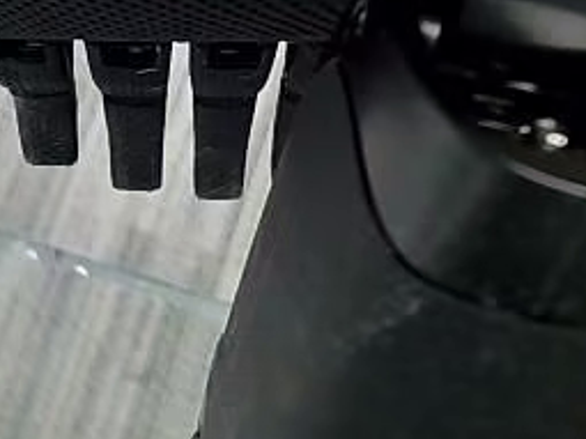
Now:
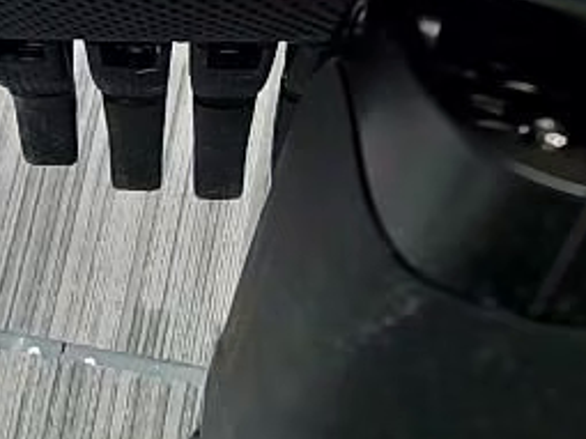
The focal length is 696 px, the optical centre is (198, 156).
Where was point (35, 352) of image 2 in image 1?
[32, 256]
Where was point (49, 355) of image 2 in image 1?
[44, 259]
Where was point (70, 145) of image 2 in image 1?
on the gripper
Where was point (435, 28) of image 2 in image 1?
on the gripper
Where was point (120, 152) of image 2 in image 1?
on the gripper
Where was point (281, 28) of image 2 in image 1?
on the gripper
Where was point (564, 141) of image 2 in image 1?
on the gripper
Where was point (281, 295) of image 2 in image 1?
on the gripper
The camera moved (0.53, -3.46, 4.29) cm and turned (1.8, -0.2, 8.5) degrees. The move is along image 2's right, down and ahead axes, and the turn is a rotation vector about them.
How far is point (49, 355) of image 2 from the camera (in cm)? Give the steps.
Same point in image 1: (44, 259)
Lens distortion: small
Without the rotation = (44, 259) rotated by (-1.8, 0.2, -8.5) degrees = (64, 303)
Parallax in y = 303 − 355 = -52 px
Pixels from centre = 303 − 156 = 147 px
Depth = (focal length × move down − pixels from centre × move ahead) ÷ parallax = (696 × (-3.46) − 147 × 4.29) ÷ (-52) = (-2408.16 − 630.63) ÷ (-52) = -3038.79 ÷ (-52) = 58.4 cm
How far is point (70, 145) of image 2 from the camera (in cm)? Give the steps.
Same point in image 1: it moves with the camera, so can't triangulate
Depth by eye ≈ 16.8 cm
